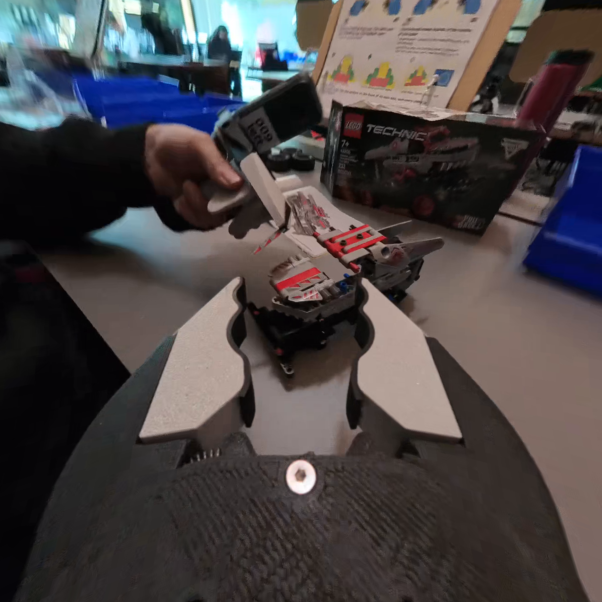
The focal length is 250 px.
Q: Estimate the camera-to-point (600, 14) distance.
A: 964 mm from the camera.
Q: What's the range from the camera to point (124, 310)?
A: Approximately 254 mm.
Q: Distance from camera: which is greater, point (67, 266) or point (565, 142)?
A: Point (565, 142) lies farther out.
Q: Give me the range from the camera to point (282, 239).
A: 367 mm.
